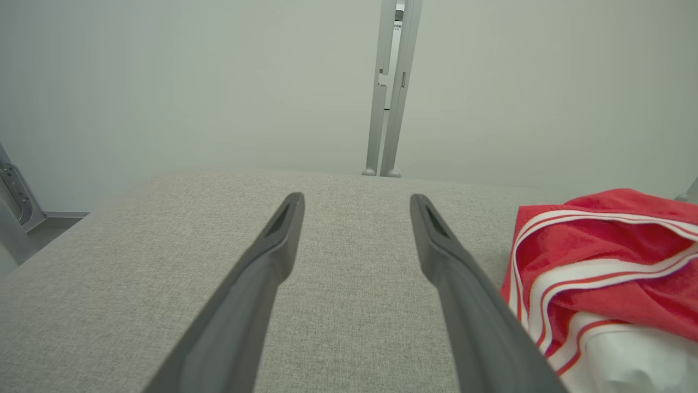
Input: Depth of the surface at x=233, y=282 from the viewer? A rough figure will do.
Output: Close to 3 inches.
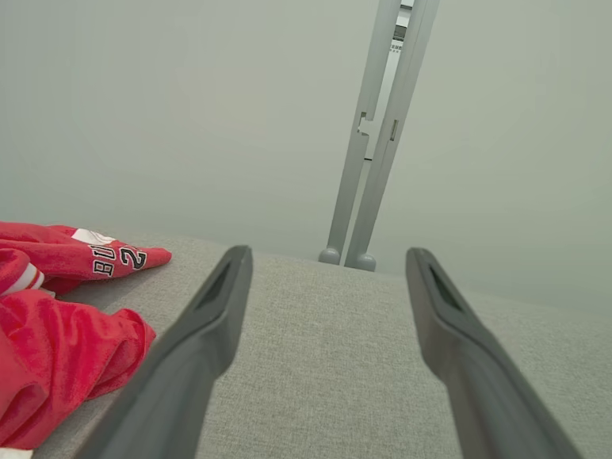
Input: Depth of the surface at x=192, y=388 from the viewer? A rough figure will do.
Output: Close to 3 inches.
